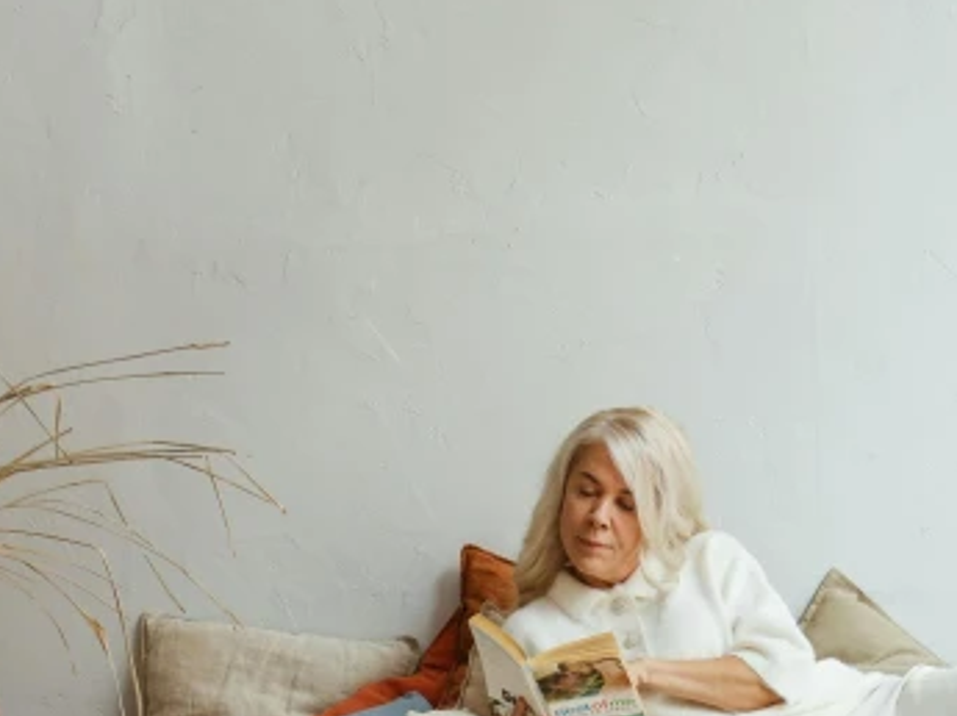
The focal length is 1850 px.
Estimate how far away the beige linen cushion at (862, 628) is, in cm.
366.0
